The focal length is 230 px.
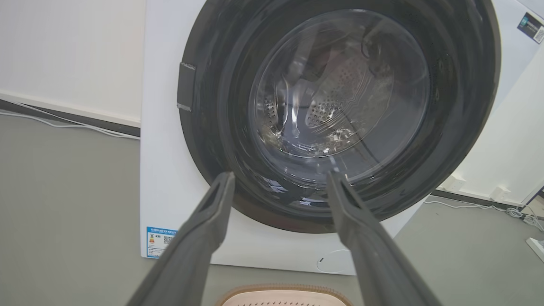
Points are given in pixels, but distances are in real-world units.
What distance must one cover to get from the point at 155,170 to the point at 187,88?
17.3cm

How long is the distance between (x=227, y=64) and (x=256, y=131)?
11.9 centimetres

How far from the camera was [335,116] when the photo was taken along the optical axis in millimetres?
405

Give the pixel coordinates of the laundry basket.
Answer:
(284,302)

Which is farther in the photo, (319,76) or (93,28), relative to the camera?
(93,28)

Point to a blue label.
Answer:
(161, 240)

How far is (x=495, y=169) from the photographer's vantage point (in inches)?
39.47

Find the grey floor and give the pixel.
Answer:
(52, 218)

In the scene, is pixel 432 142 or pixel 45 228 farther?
pixel 45 228

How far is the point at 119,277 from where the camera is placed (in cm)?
52.7

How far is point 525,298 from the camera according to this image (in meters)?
0.692

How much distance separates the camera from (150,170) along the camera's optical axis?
397 mm

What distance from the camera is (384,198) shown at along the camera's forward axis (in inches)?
17.32

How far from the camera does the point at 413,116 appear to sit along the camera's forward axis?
0.387 m

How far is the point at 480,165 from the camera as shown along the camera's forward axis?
0.981 m

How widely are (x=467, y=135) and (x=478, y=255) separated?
2.483 feet

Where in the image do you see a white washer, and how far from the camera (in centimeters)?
(163, 170), 39.8 centimeters

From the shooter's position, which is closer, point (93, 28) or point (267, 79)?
point (267, 79)

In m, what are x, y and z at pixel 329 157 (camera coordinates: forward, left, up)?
(0.441, -0.111, -0.009)

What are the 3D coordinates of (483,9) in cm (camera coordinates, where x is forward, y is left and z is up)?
(26.9, -27.7, 18.8)

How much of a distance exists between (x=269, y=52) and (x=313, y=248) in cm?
44.4
